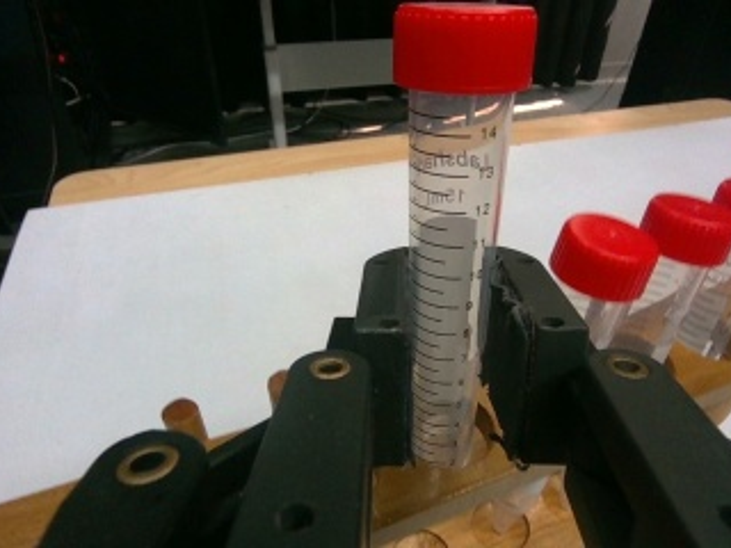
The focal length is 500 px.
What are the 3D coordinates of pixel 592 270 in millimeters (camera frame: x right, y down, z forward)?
(47, -1, 99)

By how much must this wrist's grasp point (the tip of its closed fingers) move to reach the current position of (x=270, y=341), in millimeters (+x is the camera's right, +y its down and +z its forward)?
(-66, 27, 148)

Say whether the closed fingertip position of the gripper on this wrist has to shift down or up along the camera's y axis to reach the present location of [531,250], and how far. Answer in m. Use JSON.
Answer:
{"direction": "up", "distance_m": 0.024}

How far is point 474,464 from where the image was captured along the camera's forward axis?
9.7 cm

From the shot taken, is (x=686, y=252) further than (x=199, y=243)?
No

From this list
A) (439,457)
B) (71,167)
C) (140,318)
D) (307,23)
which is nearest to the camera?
(439,457)

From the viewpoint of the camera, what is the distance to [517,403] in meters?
0.077

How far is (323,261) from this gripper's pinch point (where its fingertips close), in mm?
207

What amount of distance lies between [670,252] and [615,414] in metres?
0.069

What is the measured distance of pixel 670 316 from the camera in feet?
0.395

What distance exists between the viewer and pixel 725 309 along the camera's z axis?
13.3 centimetres

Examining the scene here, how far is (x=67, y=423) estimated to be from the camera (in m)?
0.223

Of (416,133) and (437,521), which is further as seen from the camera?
(437,521)

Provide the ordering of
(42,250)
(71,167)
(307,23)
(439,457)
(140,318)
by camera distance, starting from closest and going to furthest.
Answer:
(439,457), (140,318), (42,250), (71,167), (307,23)

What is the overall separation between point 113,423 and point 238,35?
6.655 feet

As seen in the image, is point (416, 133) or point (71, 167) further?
point (71, 167)

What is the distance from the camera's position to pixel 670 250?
0.111 meters

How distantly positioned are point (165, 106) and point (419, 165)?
183.4cm

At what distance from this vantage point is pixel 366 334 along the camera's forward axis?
7.6 centimetres

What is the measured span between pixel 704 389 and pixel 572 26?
258.8 centimetres

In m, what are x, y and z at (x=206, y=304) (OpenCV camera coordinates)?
(-0.087, 0.017, 0.283)

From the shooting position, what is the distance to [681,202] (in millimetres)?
116

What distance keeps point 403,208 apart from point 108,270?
7.71 inches

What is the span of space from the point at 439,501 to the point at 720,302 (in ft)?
0.319

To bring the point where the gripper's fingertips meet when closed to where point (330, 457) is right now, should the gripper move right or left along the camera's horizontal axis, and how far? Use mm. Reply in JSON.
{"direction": "left", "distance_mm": 22}

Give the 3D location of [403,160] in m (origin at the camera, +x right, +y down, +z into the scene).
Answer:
(0.033, -0.098, 0.428)

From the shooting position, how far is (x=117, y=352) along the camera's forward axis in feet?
0.838
